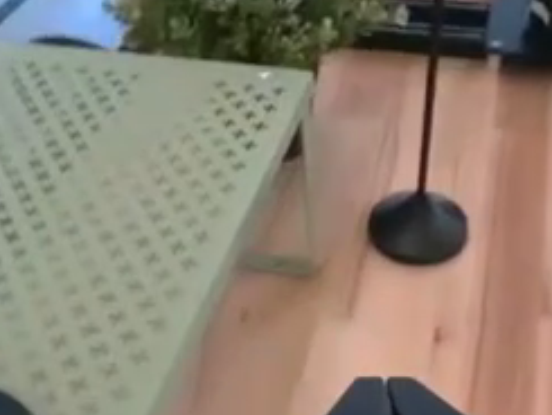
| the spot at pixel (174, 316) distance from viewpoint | 28.0 cm |
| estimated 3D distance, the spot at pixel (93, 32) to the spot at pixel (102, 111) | 228.8 cm |
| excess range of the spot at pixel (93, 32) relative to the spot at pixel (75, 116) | 216.8 cm |
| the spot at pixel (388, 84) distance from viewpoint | 67.4 cm |
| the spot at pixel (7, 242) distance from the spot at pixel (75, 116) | 9.6 cm |
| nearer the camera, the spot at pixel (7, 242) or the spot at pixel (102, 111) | The spot at pixel (7, 242) |
